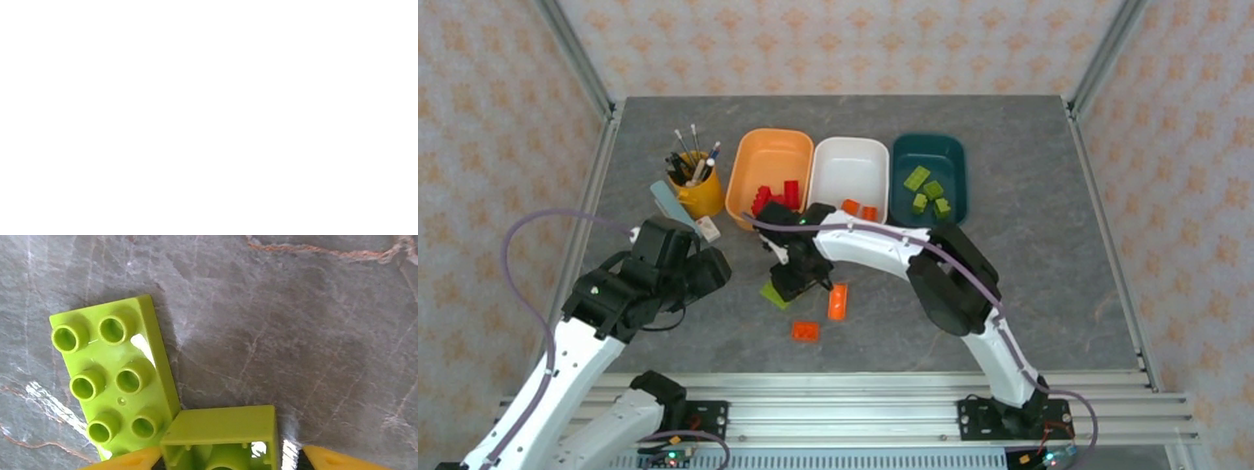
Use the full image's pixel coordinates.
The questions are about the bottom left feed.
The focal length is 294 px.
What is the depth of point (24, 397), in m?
0.114
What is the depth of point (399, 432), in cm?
9.4
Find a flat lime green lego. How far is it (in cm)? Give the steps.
Position in the image: (114, 375)
Opposite edges: (70, 389), (168, 362)
Span in the image = √((168 - 70)² + (389 - 362)²) = 102 px
Physical span ≈ 3.2 cm
Depth = focal length · physical span / span in the image = 294 · 3.2 / 102 = 9.2 cm
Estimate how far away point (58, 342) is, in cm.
9.0
